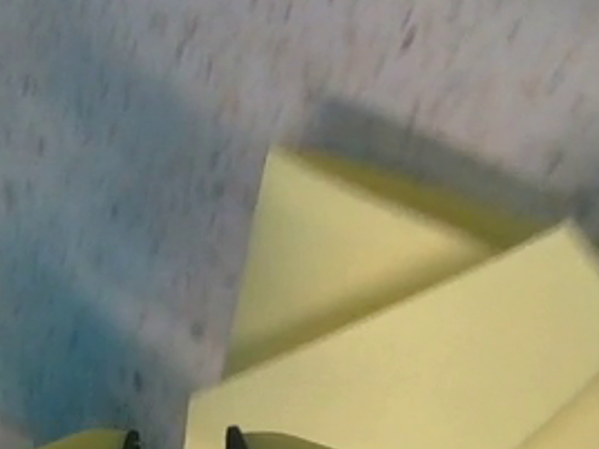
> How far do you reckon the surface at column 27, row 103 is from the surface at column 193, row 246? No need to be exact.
76 millimetres
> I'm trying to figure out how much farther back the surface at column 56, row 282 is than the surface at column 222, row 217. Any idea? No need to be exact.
40 millimetres
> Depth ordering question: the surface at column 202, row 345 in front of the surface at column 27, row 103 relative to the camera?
Yes
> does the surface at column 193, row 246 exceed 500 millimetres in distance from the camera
No
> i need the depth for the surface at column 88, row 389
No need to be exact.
242 millimetres
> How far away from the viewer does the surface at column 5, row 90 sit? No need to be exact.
254 millimetres
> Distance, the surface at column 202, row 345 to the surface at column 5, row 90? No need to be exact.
103 millimetres
